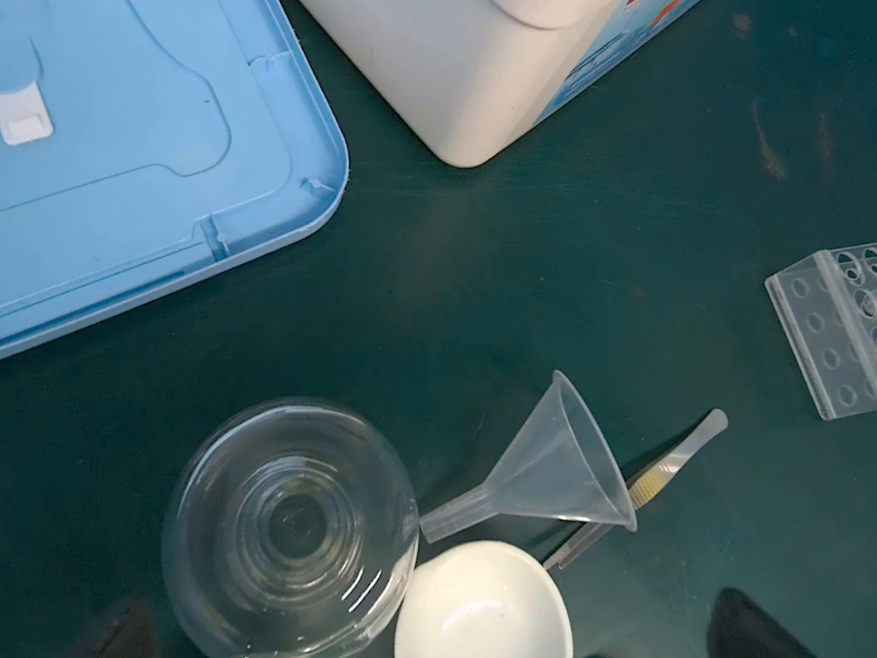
[request] Relative move from jaws to the white mortar at (x=481, y=637)?
[reply] To land the fingertips on the white mortar at (x=481, y=637), translate the gripper 0.8 in right, 4.3 in down and 2.6 in forward.
